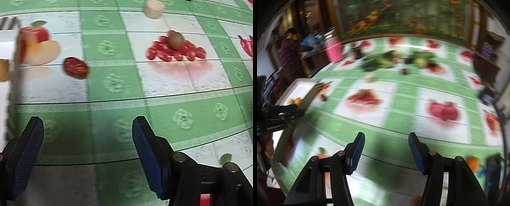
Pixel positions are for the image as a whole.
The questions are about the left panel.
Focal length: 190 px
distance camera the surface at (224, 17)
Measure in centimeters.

31.6 centimeters.

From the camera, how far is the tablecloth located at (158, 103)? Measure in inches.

7.8 inches.

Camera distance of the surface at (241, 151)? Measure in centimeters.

19.4 centimeters or so.

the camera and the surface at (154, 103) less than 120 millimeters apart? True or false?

False

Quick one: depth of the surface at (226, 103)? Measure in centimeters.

It's about 22.0 centimeters away.

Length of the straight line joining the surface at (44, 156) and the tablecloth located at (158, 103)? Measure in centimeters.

Around 12.3 centimeters, point to point.

